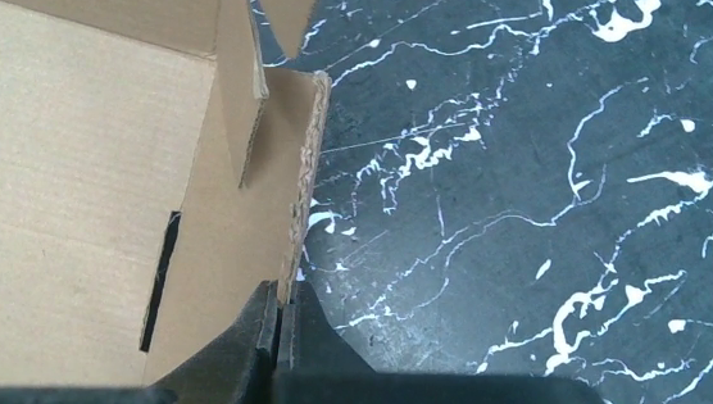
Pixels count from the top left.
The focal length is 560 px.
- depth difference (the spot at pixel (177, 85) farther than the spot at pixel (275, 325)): 12.5 cm
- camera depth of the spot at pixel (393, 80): 26.5 cm
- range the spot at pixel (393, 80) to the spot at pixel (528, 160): 7.2 cm
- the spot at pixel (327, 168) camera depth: 25.4 cm
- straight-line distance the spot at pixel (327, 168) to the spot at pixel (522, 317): 10.7 cm
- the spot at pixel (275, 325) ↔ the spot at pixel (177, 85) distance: 15.7 cm
